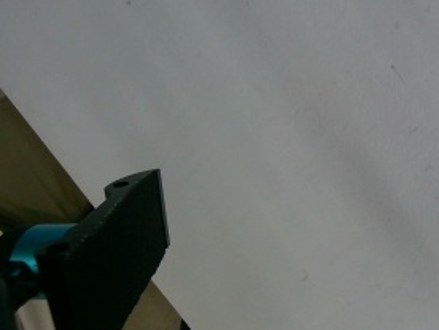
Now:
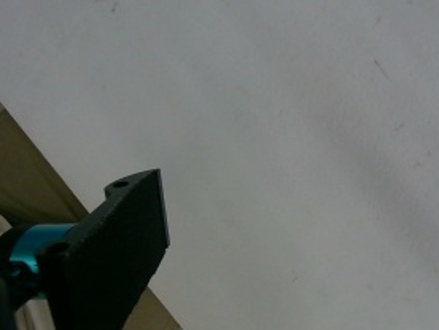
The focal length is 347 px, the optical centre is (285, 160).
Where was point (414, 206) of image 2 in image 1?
[424, 208]
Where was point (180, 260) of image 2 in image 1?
[189, 258]
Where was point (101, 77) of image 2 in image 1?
[112, 70]
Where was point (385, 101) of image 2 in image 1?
[400, 105]
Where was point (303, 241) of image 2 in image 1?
[314, 240]
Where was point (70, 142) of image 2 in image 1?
[78, 136]
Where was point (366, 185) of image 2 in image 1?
[379, 187]
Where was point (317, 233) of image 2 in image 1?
[328, 233]
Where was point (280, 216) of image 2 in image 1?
[293, 215]
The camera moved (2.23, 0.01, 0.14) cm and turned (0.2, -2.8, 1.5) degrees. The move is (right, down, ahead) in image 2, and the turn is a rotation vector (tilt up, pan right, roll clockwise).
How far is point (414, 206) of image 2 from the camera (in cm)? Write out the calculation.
Match in image 1: (424, 208)
Lens distortion: small
Without the rotation = (424, 208) rotated by (-0.2, 2.8, -1.5) degrees = (445, 206)
Parallax in x = 445 - 414 = 31 px
Pixels from centre = 445 - 285 = 160 px
Depth = (focal length * move right - pixels from centre * move ahead) / parallax = (347 * 2.23 - 160 * 0.14) / 31 = (773.81 - 22.4) / 31 = 751.41 / 31 = 24.2 cm
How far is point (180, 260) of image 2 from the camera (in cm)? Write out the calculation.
Match in image 1: (189, 258)
Lens distortion: small
Without the rotation = (189, 258) rotated by (-0.2, 2.8, -1.5) degrees = (210, 260)
Parallax in x = 210 - 180 = 30 px
Pixels from centre = 210 - 285 = -75 px
Depth = (focal length * move right - pixels from centre * move ahead) / parallax = (347 * 2.23 - (-75) * 0.14) / 30 = (773.81 - (-10.5)) / 30 = 784.31 / 30 = 26.1 cm
